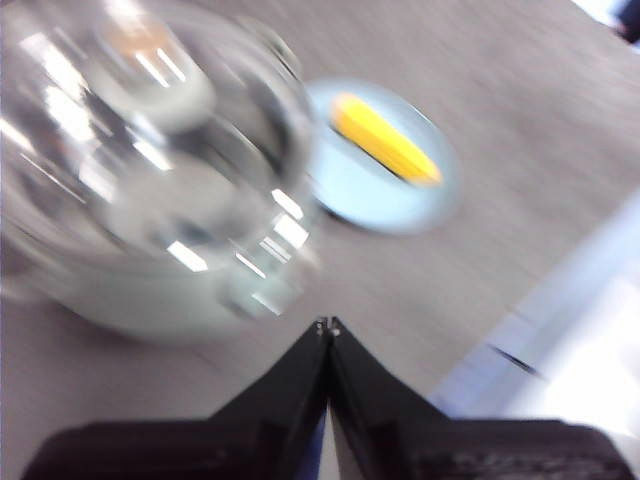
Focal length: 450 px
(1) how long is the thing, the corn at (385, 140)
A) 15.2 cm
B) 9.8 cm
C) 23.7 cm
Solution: A) 15.2 cm
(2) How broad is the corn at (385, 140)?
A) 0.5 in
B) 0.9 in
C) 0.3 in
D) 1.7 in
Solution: D) 1.7 in
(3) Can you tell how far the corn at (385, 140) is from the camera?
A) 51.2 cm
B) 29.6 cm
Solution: A) 51.2 cm
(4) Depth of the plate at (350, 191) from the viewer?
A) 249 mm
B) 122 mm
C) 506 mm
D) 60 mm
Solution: C) 506 mm
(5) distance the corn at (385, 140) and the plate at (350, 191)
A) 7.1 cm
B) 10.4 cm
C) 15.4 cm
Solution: A) 7.1 cm
